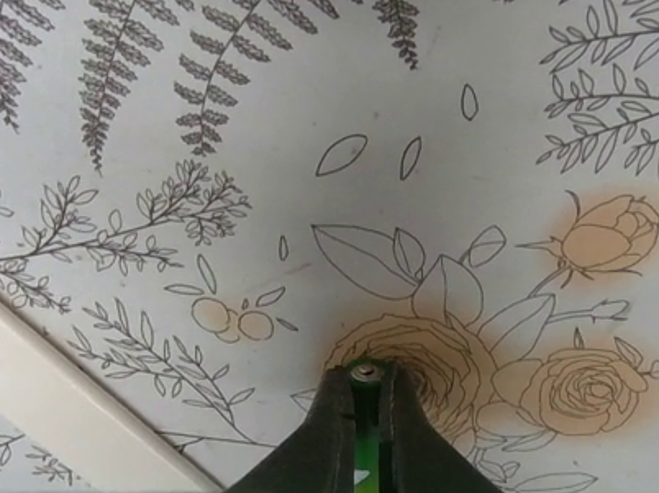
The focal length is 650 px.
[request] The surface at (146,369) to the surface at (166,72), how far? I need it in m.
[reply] roughly 0.072m
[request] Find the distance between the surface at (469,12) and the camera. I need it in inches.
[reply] 4.4in from the camera.
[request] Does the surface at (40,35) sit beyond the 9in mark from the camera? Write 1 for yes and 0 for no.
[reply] 0
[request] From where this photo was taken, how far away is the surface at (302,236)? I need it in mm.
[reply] Roughly 136mm from the viewpoint.
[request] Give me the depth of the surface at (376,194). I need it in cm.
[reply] Roughly 13.0cm.
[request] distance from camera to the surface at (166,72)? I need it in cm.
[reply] Estimated at 12.6cm.
